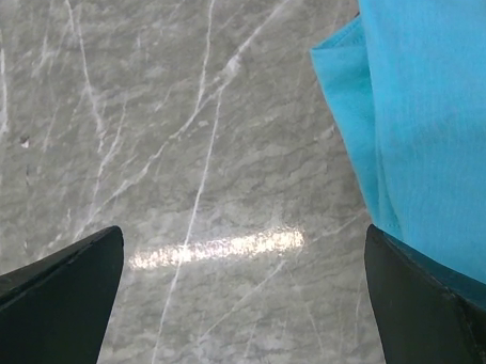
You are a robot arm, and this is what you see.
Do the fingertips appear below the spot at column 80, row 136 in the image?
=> Yes.
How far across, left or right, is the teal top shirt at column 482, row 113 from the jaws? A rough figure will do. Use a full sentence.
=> The lateral shift required before the jaws line up with the teal top shirt at column 482, row 113 is 11 centimeters right.
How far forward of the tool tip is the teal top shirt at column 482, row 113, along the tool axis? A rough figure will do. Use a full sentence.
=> Projected onto the approach axis, the distance from the fingertips to the teal top shirt at column 482, row 113 comes to 7 centimeters.
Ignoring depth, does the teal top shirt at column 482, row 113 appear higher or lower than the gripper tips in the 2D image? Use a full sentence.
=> The teal top shirt at column 482, row 113 is higher in the 2D image.
